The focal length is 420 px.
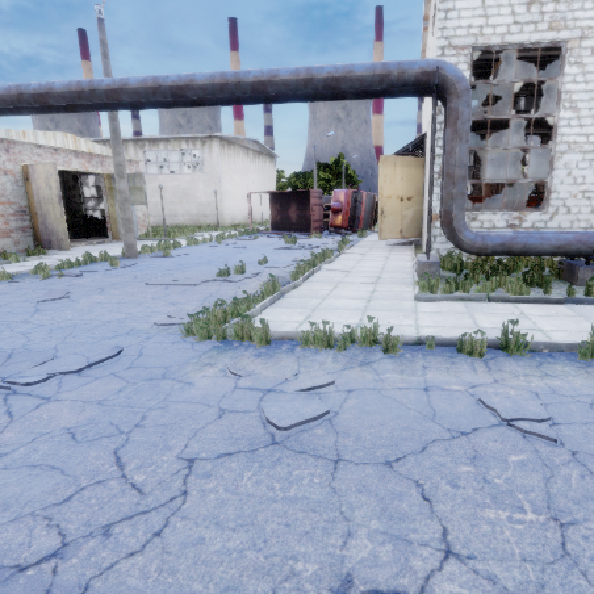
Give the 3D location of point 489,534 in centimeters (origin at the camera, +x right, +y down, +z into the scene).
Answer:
(120, 148, 244)

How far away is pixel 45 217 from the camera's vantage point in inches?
830

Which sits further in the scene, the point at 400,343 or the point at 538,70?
the point at 538,70

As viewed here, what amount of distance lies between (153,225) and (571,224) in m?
35.9

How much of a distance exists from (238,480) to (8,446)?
85.3 inches

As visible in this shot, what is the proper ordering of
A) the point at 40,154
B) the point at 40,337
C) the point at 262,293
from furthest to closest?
1. the point at 40,154
2. the point at 262,293
3. the point at 40,337

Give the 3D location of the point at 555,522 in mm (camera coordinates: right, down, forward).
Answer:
(1668, 1456, 2484)

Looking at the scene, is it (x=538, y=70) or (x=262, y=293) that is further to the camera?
(x=538, y=70)

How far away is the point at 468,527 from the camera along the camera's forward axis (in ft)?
8.23

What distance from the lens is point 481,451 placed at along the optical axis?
3302 mm

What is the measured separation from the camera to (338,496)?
2.90 metres

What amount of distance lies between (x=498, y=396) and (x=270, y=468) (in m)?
2.58

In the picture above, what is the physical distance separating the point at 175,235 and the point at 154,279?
17751 millimetres

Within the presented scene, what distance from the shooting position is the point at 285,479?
10.3 feet

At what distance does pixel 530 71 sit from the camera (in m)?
28.0

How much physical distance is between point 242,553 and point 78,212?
32691mm

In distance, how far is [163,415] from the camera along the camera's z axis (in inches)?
168

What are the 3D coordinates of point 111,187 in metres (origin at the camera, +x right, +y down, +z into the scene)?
(-10.77, -6.39, 26.50)

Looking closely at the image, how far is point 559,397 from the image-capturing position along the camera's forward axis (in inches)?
163

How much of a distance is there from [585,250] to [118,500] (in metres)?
10.9

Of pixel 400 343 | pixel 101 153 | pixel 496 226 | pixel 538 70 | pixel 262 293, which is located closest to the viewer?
pixel 400 343

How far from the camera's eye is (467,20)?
13.2m
